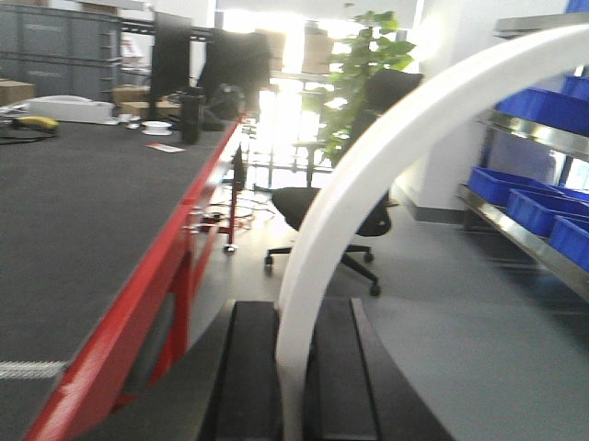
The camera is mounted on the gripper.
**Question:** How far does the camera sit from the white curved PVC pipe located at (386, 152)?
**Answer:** 8.4 centimeters

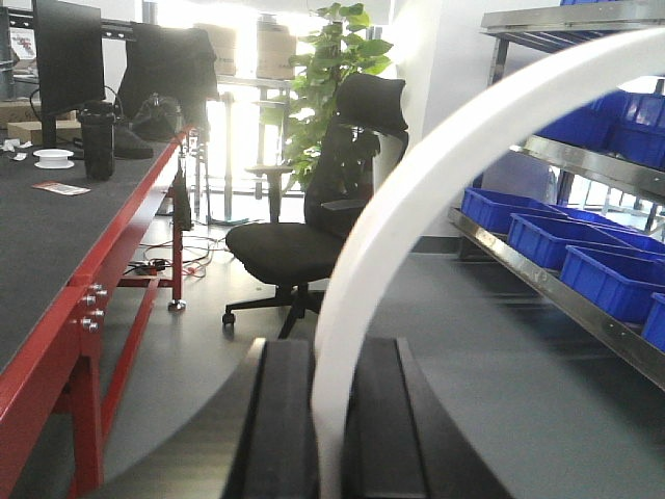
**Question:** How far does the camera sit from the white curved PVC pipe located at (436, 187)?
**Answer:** 8.2 centimeters

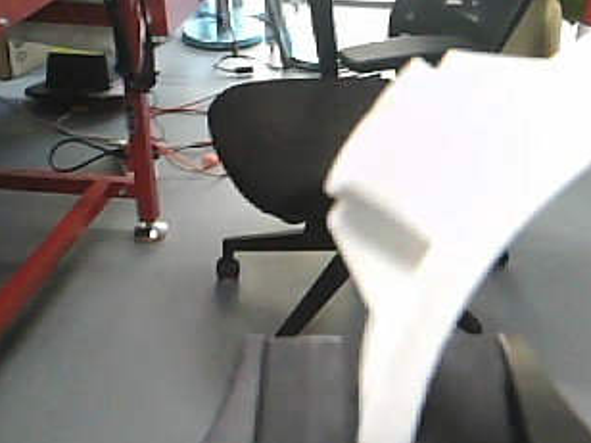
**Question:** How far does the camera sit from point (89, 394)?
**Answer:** 180.4 centimeters

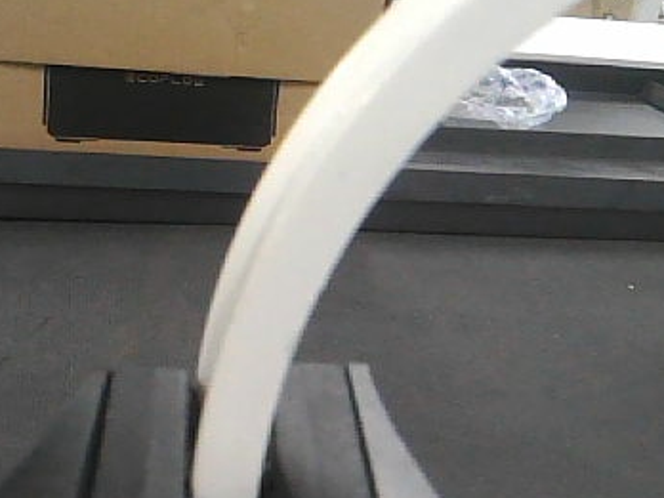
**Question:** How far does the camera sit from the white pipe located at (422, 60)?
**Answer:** 8.3 centimeters

